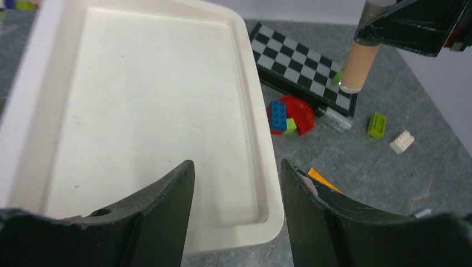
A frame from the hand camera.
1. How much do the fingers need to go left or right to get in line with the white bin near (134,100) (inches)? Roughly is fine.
left by 4 in
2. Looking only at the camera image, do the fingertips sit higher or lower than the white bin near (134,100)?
lower
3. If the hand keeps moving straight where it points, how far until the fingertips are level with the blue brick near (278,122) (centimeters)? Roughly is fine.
26 cm
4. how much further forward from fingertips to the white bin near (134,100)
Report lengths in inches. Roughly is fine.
3 in
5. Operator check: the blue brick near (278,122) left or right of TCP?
right
